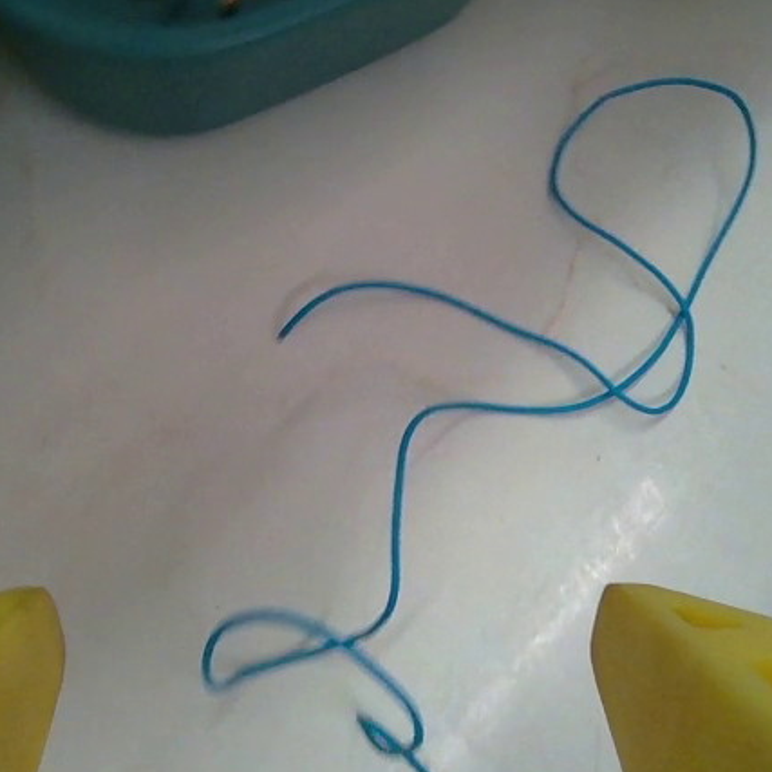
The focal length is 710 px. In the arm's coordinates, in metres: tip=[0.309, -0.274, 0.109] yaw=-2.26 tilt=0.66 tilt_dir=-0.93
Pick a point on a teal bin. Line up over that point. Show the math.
Teal bin: at (167, 62)
Where the gripper would land: (261, 563)
Error right in the picture ≈ -0.024 m
Error up in the picture ≈ 0.097 m
Picture right, in the arm's axes = (cos(yaw), sin(yaw)) = (cos(-2.26), sin(-2.26)) = (-0.636, -0.772)
Picture up, in the arm's axes = (-sin(yaw), cos(yaw)) = (0.772, -0.636)
Move = error right * picture right + error up * picture up = -0.024 * (-0.636, -0.772) + 0.097 * (0.772, -0.636) = (0.090, -0.043) m
Goal = tip + move = (0.309, -0.274) + (0.090, -0.043) = (0.399, -0.317) m
Distance to move = sqrt(0.090^2 + (-0.043)^2) = 0.100 m
Lined up before moving (within 0.02 m)? 0.100 >= 0.02, so no
